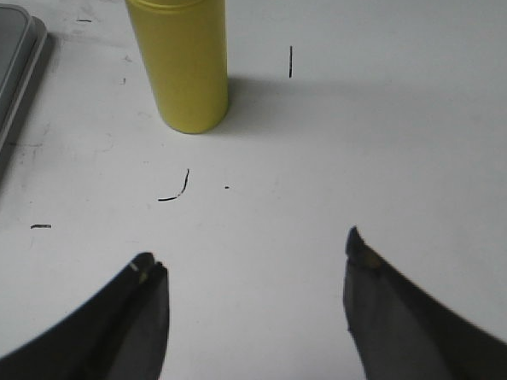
Question: If the gripper moved sideways into the bottle at (175, 6), which side of the gripper, left or right, would lead into the contact, as the camera sees it?
Answer: left

Question: Would the bottle at (175, 6) be right of centre in a horizontally flipped copy of this image?
Answer: yes

Question: Would the part of the scale at (10, 36) be in the half of this photo touching the neighbouring image if the neighbour went on the right?
Answer: no

Question: If the robot was trying to centre the scale at (10, 36), did its aim overshoot to the right?
Answer: yes

